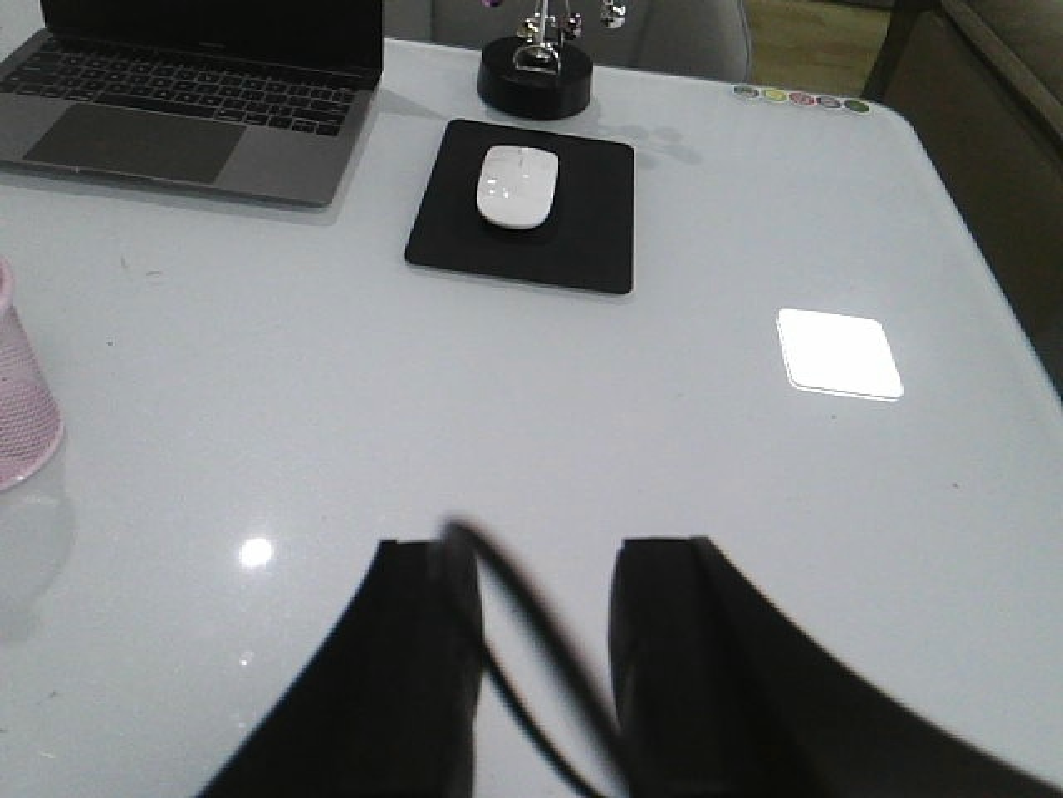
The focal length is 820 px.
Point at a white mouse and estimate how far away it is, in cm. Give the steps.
Position in the image: (519, 175)
Edges: (479, 182), (553, 193)
Size in the image = √((553 − 479)² + (193 − 182)²) = 75 px
True size ≈ 5.6 cm
Depth = focal length × true size / size in the image = 820 × 5.6 / 75 = 61.2 cm
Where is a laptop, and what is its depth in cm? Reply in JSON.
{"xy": [238, 98], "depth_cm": 68.1}
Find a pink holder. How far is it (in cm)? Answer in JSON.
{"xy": [30, 423], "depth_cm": 41.2}
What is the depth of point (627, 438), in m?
0.483
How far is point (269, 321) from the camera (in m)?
0.518
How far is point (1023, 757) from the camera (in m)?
0.375
